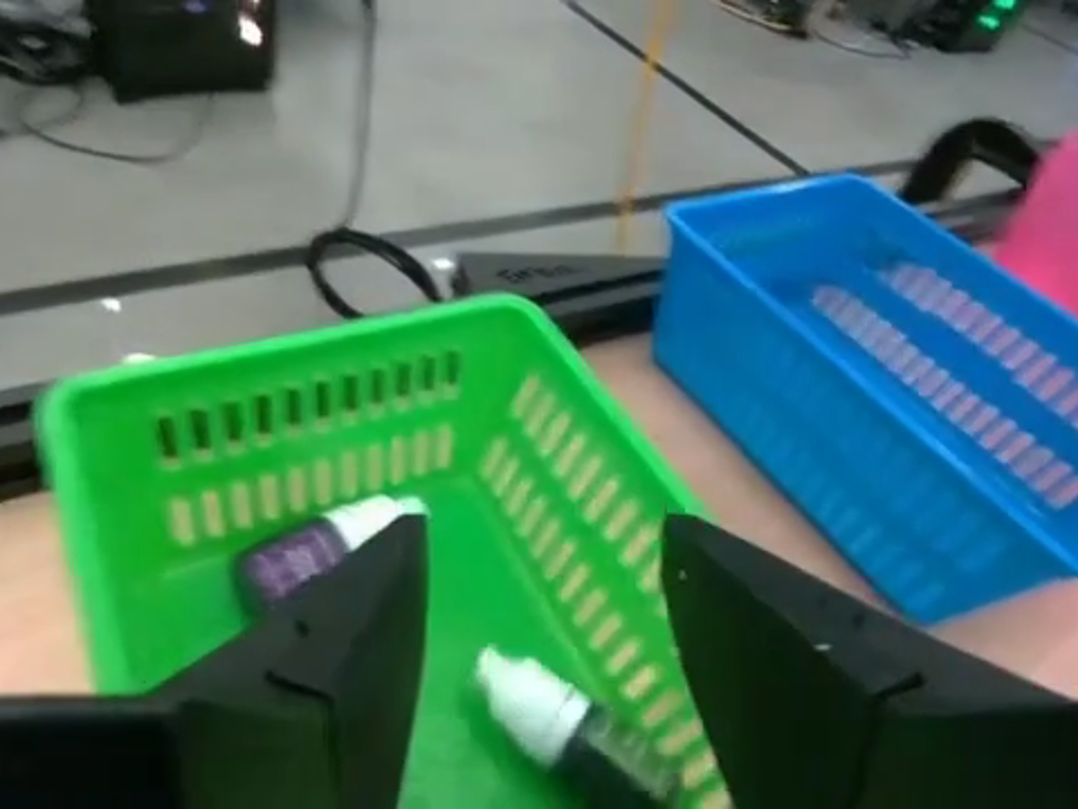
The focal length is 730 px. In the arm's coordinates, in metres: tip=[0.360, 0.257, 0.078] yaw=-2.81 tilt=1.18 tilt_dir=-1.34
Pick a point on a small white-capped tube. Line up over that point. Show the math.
Small white-capped tube: pixel (542, 702)
Spot straight below the gripper: (442, 743)
Gap right in the image ~ 0.018 m
Gap up in the image ~ 0.004 m
Image right, in the arm's axes = (cos(yaw), sin(yaw)) = (cos(-2.81), sin(-2.81)) = (-0.946, -0.326)
Image up, in the arm's axes = (-sin(yaw), cos(yaw)) = (0.326, -0.946)
Move = gap right * image right + gap up * image up = 0.018 * (-0.946, -0.326) + 0.004 * (0.326, -0.946) = (-0.016, -0.010) m
Goal = tip + move = (0.360, 0.257) + (-0.016, -0.010) = (0.344, 0.247) m
Distance to move = sqrt((-0.016)**2 + (-0.010)**2) = 0.019 m
Lined up before moving (within 0.02 m)? 0.019 < 0.02, so yes
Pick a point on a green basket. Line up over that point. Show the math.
Green basket: pixel (337, 470)
Spot straight below the gripper: (442, 743)
Gap right in the image ~ -0.033 m
Gap up in the image ~ 0.057 m
Image right, in the arm's axes = (cos(yaw), sin(yaw)) = (cos(-2.81), sin(-2.81)) = (-0.946, -0.326)
Image up, in the arm's axes = (-sin(yaw), cos(yaw)) = (0.326, -0.946)
Move = gap right * image right + gap up * image up = -0.033 * (-0.946, -0.326) + 0.057 * (0.326, -0.946) = (0.050, -0.043) m
Goal = tip + move = (0.360, 0.257) + (0.050, -0.043) = (0.410, 0.214) m
Distance to move = sqrt(0.050**2 + (-0.043)**2) = 0.066 m
Lined up before moving (within 0.02 m)? 0.066 >= 0.02, so no
